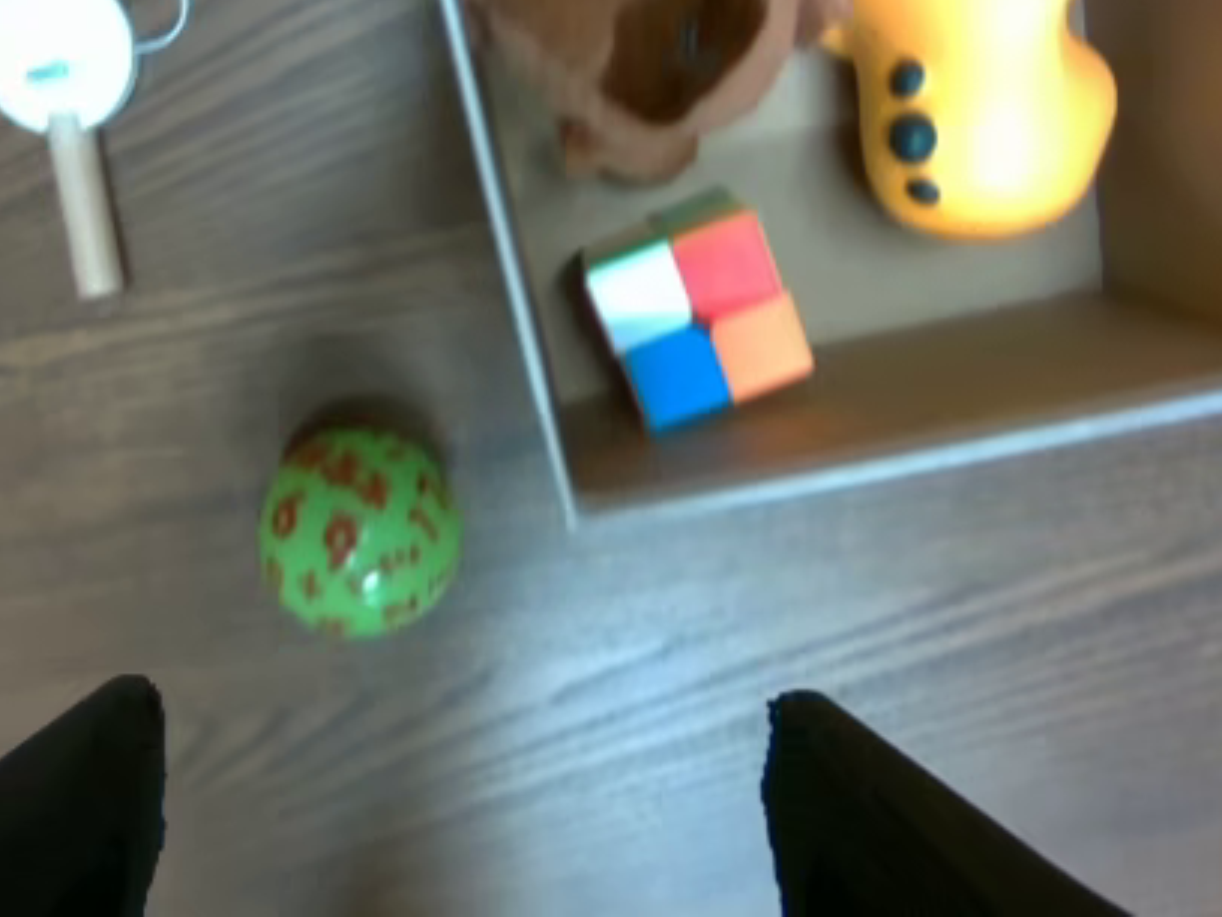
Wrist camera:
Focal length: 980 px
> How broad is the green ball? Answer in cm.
6.0
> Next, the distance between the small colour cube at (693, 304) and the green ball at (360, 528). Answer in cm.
11.5
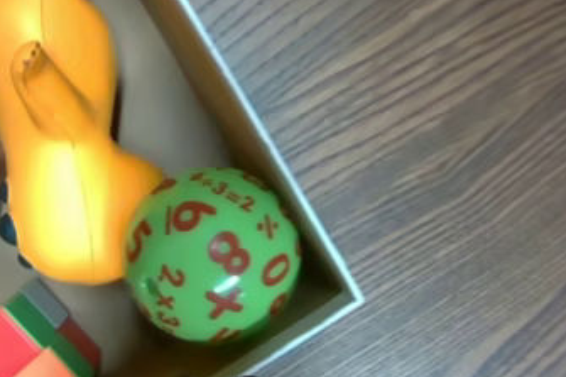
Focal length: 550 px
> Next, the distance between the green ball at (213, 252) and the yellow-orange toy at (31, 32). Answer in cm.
10.8
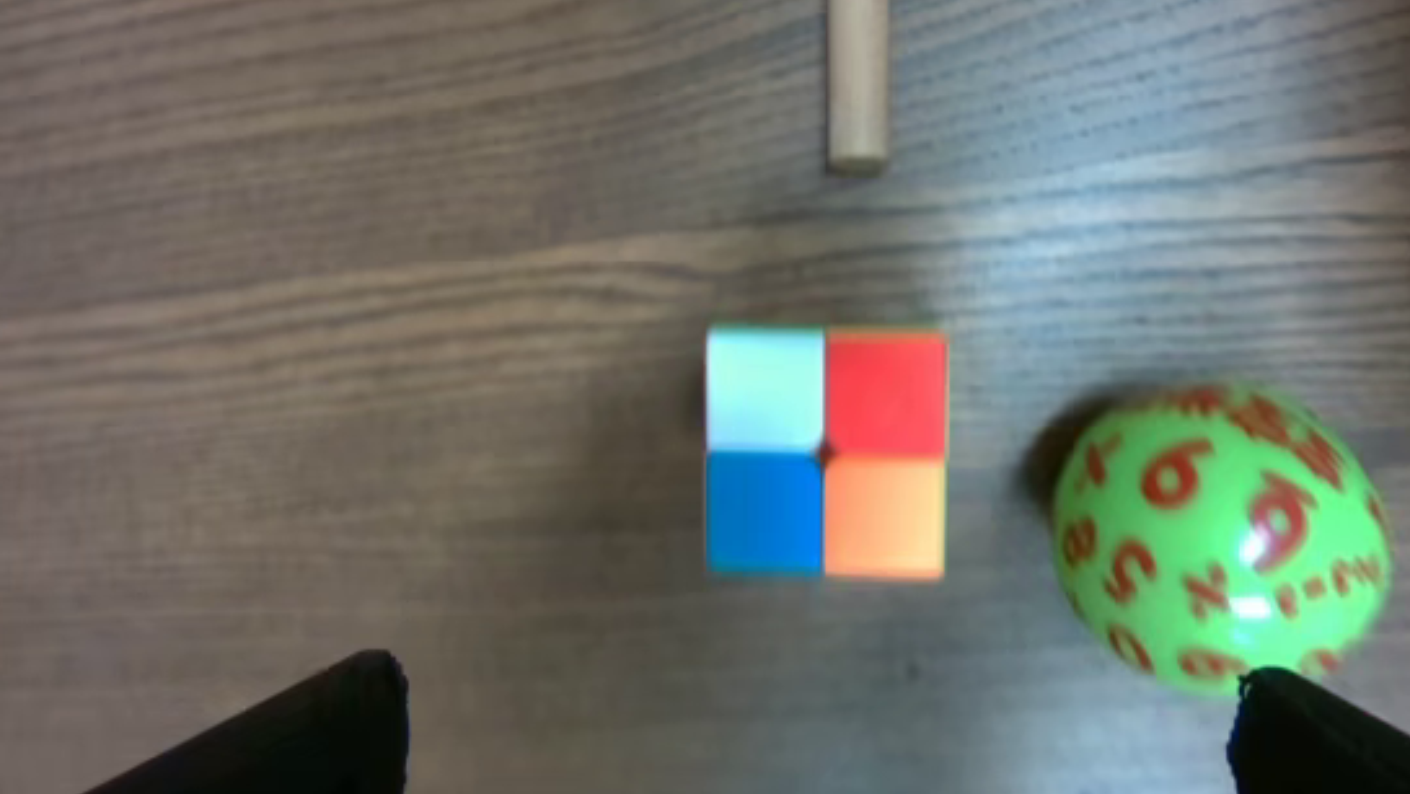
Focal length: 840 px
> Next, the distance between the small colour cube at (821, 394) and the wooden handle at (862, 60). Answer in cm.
8.2
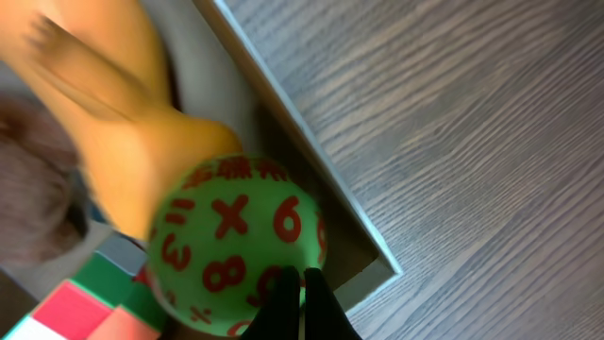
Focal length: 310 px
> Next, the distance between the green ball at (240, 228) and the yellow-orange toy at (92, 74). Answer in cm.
7.6
